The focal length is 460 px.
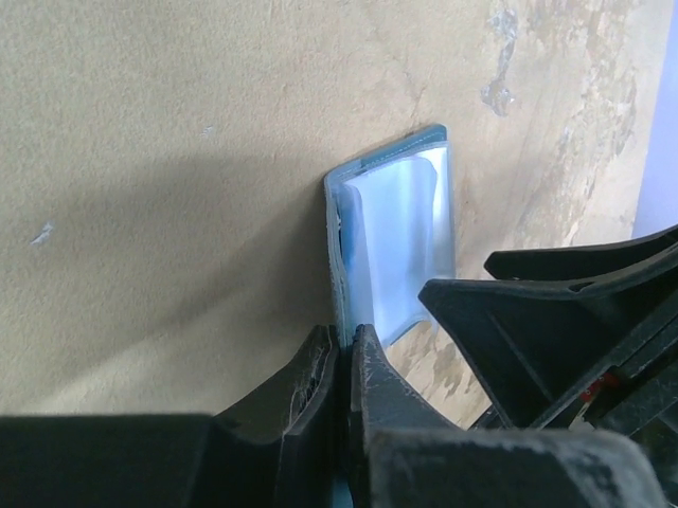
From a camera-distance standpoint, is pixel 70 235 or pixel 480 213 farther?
pixel 480 213

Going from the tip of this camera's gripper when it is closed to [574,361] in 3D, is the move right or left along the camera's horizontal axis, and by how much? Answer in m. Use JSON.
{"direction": "right", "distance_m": 0.087}

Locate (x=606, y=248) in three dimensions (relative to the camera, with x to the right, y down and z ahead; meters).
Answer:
(0.135, -0.003, 0.219)

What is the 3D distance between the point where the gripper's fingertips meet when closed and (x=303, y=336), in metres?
0.056

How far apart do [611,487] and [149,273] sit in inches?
5.61

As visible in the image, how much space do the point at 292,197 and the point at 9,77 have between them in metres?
0.091

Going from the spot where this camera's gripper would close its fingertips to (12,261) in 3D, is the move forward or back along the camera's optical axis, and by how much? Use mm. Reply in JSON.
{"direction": "back", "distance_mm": 26}

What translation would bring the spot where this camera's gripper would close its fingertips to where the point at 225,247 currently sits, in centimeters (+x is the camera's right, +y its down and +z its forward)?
(-4.3, -2.9, 1.5)

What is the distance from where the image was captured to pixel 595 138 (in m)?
0.383

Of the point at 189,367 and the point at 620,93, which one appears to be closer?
the point at 189,367

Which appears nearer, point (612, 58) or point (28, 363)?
point (28, 363)

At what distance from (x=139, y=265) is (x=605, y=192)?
0.445 m

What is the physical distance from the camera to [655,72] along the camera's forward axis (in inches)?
17.92

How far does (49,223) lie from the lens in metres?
0.126

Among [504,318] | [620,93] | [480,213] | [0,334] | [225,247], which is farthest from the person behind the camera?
[620,93]

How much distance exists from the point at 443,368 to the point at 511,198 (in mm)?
124

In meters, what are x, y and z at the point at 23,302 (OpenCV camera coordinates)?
(-0.084, 0.013, 0.127)

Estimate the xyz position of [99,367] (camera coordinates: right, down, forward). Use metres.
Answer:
(-0.073, 0.035, 0.144)

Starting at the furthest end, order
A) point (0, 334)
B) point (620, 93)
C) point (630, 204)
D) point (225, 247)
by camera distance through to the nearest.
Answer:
point (630, 204) > point (620, 93) > point (225, 247) > point (0, 334)

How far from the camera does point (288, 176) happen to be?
17.4 centimetres

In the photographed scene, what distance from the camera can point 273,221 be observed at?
17.5 cm

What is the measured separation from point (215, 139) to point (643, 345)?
6.12 inches

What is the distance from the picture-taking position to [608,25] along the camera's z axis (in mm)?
343

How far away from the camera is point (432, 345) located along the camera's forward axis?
279 mm

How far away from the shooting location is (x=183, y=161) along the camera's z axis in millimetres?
146

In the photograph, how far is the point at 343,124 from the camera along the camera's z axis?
0.186 metres
